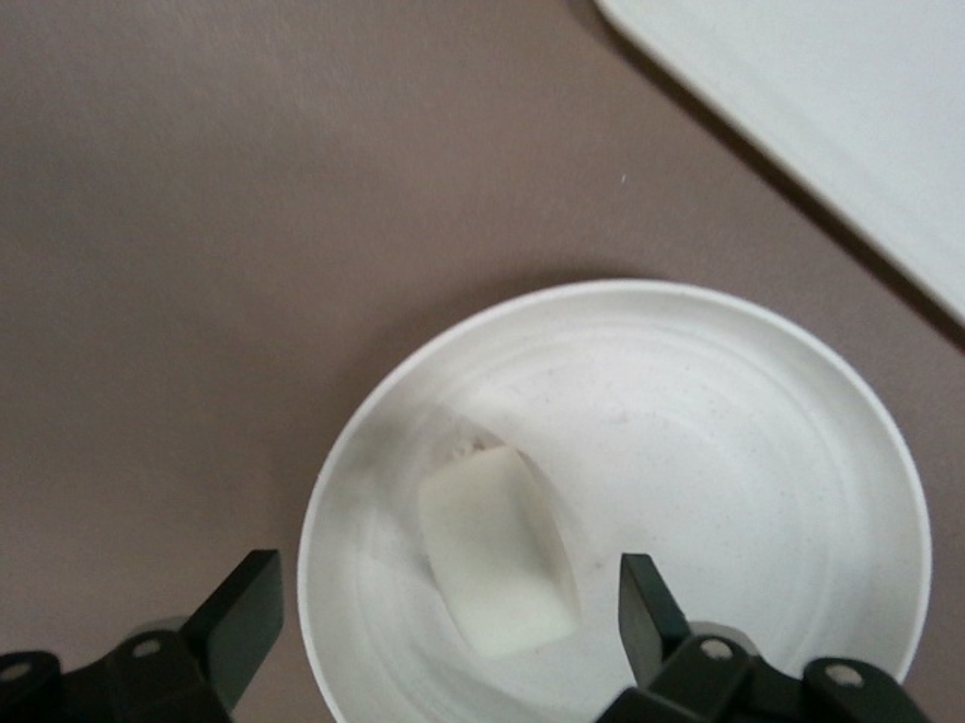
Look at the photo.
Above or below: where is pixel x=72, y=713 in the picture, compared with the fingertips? below
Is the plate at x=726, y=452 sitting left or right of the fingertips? right
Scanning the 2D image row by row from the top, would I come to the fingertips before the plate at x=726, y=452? no
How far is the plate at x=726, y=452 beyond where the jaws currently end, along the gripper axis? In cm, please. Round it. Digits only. 4
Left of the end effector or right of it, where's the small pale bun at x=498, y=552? right
